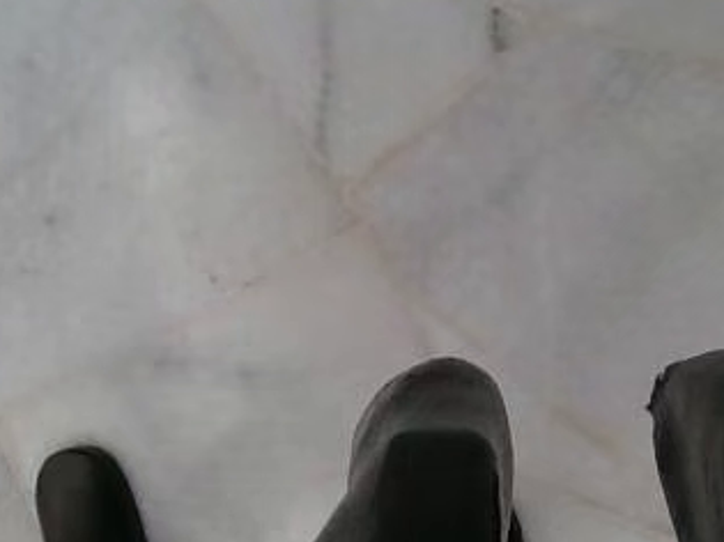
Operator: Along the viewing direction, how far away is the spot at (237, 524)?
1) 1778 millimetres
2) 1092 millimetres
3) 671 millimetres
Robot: 3
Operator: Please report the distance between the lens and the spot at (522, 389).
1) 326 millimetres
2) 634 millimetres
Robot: 2
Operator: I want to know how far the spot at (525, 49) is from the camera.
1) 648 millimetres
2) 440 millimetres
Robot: 1
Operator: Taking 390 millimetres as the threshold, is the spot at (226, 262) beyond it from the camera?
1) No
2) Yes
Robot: 2
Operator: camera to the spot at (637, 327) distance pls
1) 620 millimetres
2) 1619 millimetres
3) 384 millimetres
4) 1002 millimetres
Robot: 1
